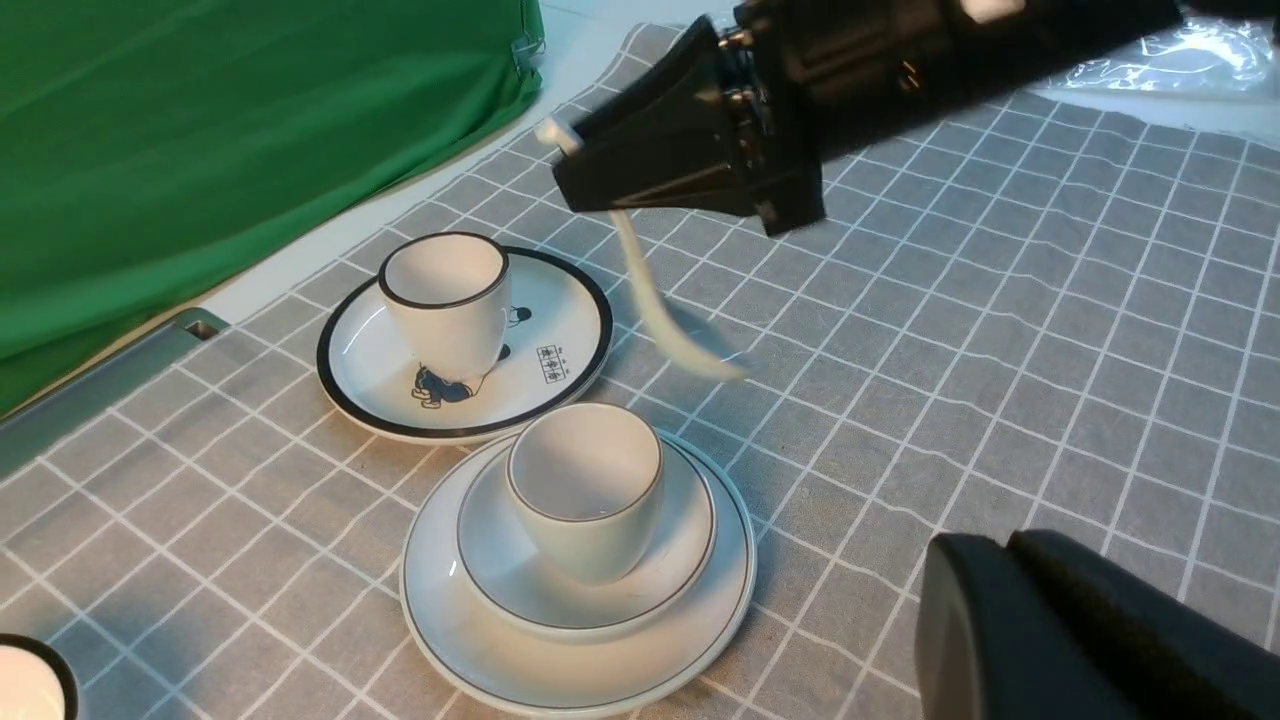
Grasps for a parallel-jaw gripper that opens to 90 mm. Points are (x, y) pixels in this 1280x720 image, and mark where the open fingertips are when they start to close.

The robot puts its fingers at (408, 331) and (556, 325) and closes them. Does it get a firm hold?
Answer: No

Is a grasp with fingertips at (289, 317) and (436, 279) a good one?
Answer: No

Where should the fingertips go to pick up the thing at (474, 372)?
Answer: [[380, 330], [526, 301]]

